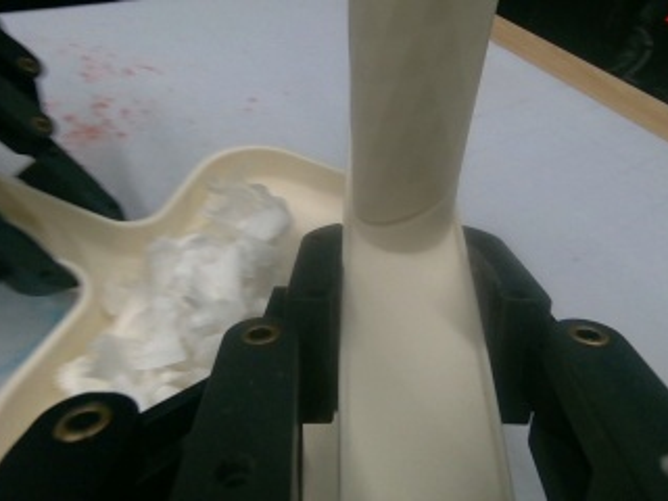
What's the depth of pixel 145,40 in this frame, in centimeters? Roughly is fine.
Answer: 35 cm
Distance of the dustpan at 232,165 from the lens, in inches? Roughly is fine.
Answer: 8 in
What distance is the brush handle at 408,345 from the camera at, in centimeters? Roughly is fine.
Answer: 8 cm
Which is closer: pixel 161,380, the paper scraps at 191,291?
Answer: pixel 161,380
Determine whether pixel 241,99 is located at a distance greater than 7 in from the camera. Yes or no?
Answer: yes
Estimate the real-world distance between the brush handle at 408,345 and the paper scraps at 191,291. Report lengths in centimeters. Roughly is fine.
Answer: 10 cm
